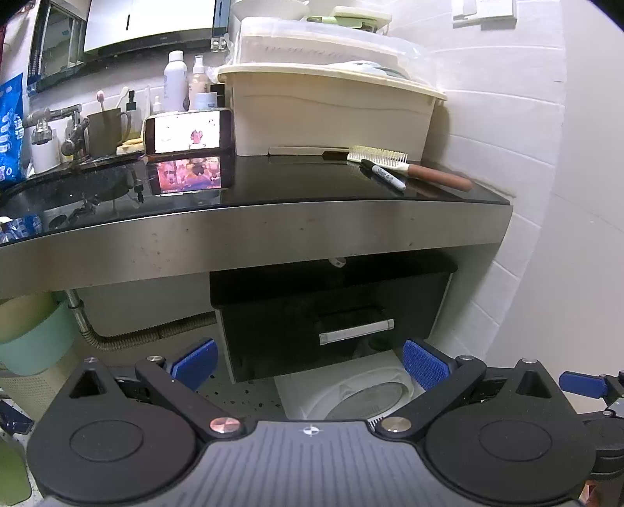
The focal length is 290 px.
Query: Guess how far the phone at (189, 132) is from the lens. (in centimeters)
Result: 44.8
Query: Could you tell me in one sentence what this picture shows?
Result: A gripper faces a glossy black counter in a white-walled room, with a cream storage bin, a lit phone, toiletries, a brush and a marker on top, and a black drawer below.
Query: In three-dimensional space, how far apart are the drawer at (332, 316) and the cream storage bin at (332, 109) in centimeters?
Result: 35.1
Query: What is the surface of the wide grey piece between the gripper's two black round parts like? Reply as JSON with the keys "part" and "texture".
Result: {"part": "wide grey piece of the gripper", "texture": "ridged with parallel lines"}
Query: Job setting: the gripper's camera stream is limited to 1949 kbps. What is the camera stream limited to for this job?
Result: 1949 kbps
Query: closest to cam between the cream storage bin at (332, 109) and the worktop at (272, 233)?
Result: worktop
